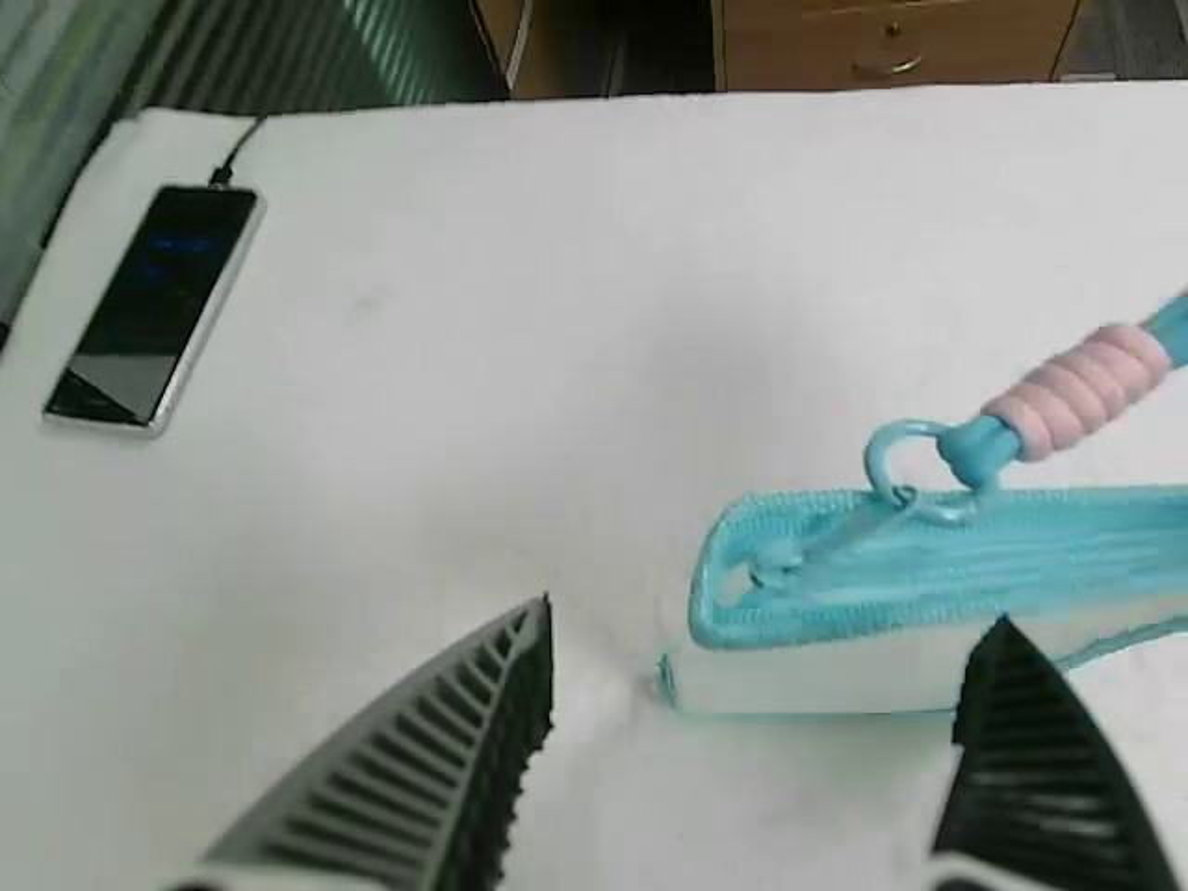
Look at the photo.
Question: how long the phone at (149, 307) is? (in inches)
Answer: I'd put the phone at (149, 307) at 5.8 in.

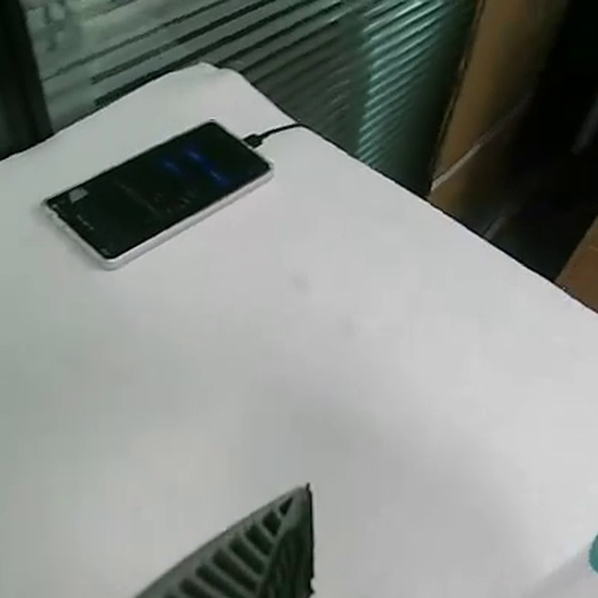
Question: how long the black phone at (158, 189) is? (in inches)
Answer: I'd put the black phone at (158, 189) at 5.3 in.

